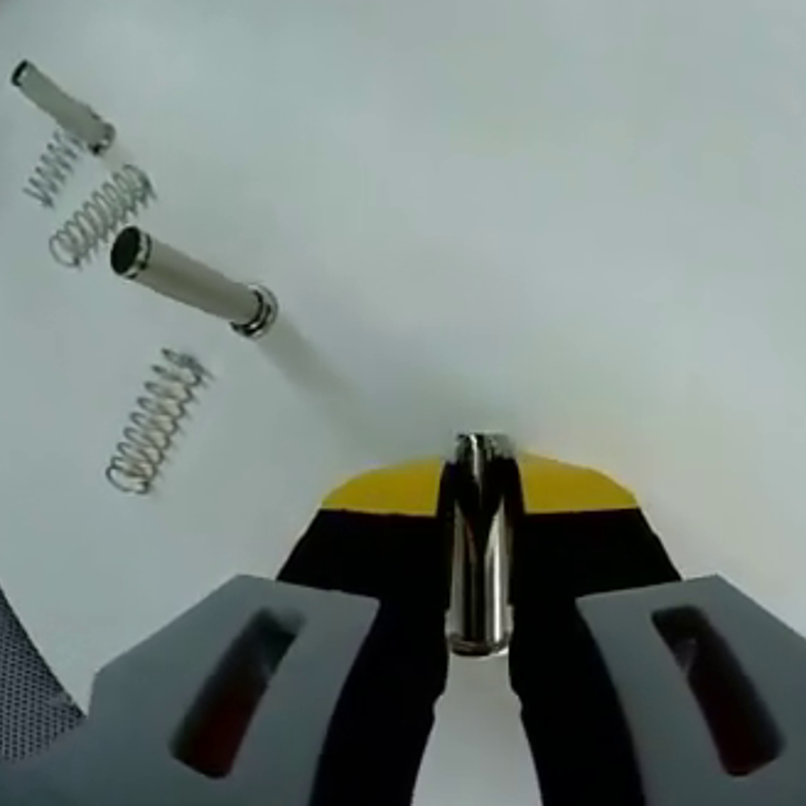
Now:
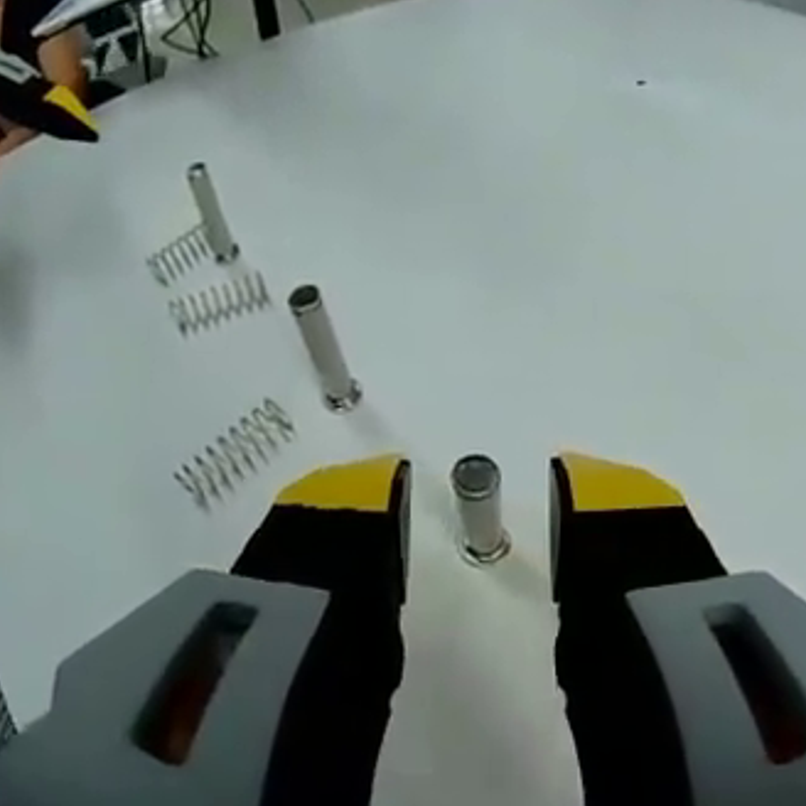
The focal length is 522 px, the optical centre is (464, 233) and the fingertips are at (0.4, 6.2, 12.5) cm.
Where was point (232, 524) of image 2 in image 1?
[180, 516]
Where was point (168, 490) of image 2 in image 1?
[112, 485]
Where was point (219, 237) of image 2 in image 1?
[86, 125]
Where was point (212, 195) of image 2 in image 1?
[56, 89]
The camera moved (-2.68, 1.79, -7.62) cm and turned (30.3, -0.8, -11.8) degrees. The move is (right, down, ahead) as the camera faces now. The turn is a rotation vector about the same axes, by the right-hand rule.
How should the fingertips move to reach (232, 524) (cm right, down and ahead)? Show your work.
Match in image 1: (180, 516)
Lens distortion: large, but it has little effect on this depth
With the camera's turn undone = (180, 516) rotated by (-30.3, 0.8, 11.8) degrees = (-101, 943)
Disparity in y = 943 − 524 = 419 px
Pixels from centre = 943 − 233 = 710 px
Depth = (focal length × move down − pixels from centre × move ahead) / disparity = (522 × 1.79 − 710 × (-7.62)) / 419 = (934.38 − (-5410.2)) / 419 = 6344.58 / 419 = 15.1 cm
Right of the camera ≈ -8.3 cm
Down from the camera ≈ 10.4 cm
Offset = (right, down, depth) − fingertips = (-8.3, 10.4, 15.1) − (0.4, 6.2, 12.5) = (-8.7, 4.2, 2.6) cm
If I closed now, would that point be between the fingertips? no
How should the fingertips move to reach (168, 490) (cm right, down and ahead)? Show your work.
Match in image 1: (112, 485)
Lens distortion: large, but it has little effect on this depth
With the camera's turn undone = (112, 485) rotated by (-30.3, 0.8, 11.8) degrees = (-159, 843)
Disparity in y = 843 − 490 = 353 px
Pixels from centre = 843 − 233 = 610 px
Depth = (focal length × move down − pixels from centre × move ahead) / disparity = (522 × 1.79 − 610 × (-7.62)) / 353 = (934.38 − (-4648.2)) / 353 = 5582.58 / 353 = 15.8 cm
Right of the camera ≈ -11.3 cm
Down from the camera ≈ 9.8 cm
Offset = (right, down, depth) − fingertips = (-11.3, 9.8, 15.8) − (0.4, 6.2, 12.5) = (-11.7, 3.6, 3.3) cm
If I closed now, would that point be between the fingertips? no
